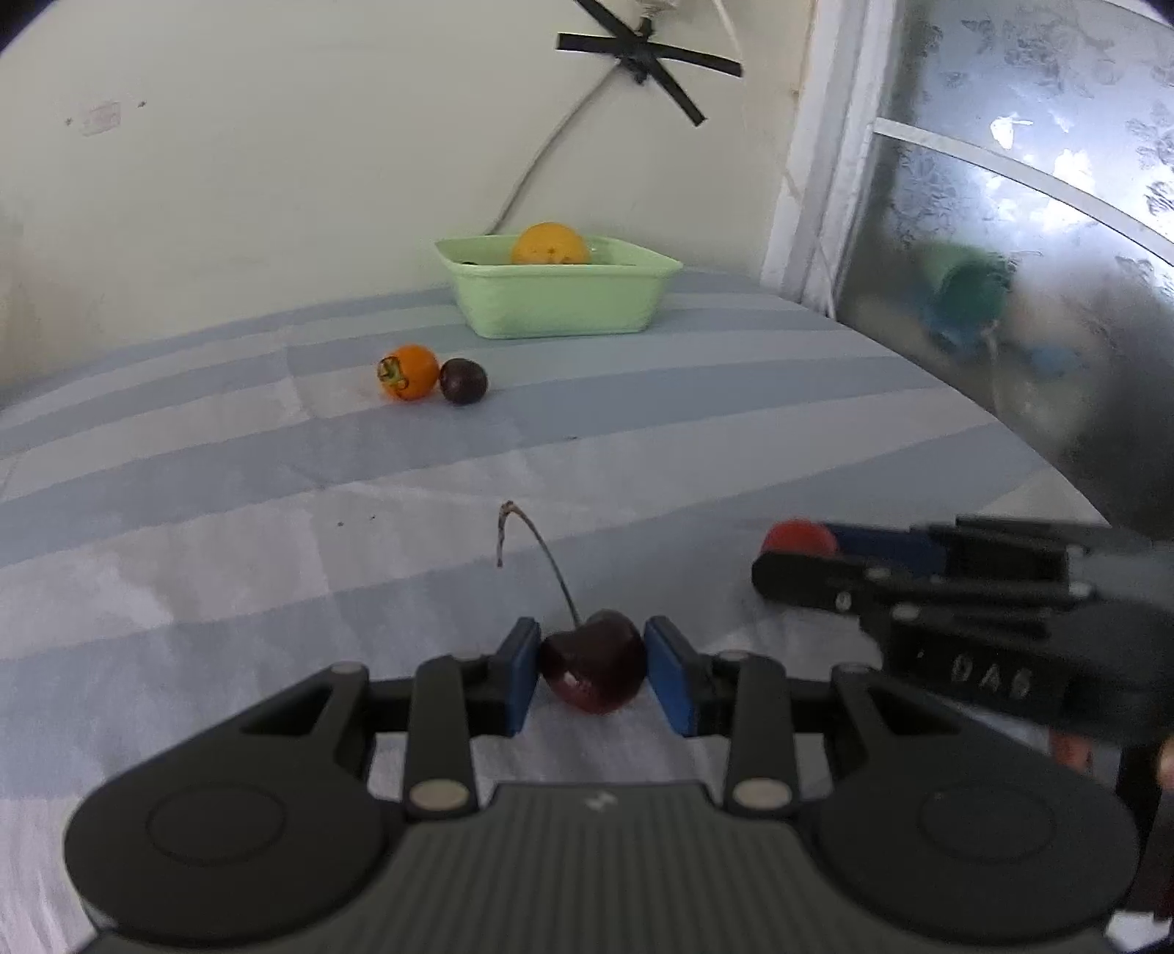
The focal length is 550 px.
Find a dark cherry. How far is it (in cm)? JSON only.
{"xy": [593, 664], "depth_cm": 13.4}
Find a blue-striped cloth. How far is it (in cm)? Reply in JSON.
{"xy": [221, 514], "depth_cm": 19.2}
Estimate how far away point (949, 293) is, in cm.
51.6
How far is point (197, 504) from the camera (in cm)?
19.3
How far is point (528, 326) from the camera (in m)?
0.359
